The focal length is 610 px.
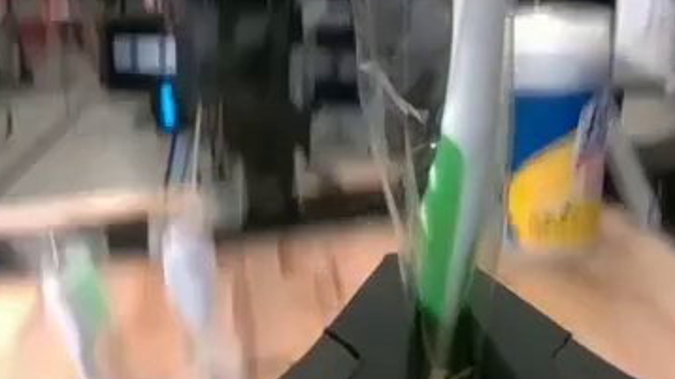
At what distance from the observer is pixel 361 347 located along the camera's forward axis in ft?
0.23

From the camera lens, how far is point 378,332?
0.245ft

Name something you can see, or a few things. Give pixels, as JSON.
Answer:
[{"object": "plastic-wrapped toothbrush", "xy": [460, 57]}]

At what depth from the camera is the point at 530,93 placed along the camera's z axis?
50.3cm

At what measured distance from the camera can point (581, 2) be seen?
2.056 feet

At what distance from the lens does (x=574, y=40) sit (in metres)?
0.49

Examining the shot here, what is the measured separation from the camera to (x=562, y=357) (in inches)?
2.67

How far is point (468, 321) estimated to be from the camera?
8.3cm
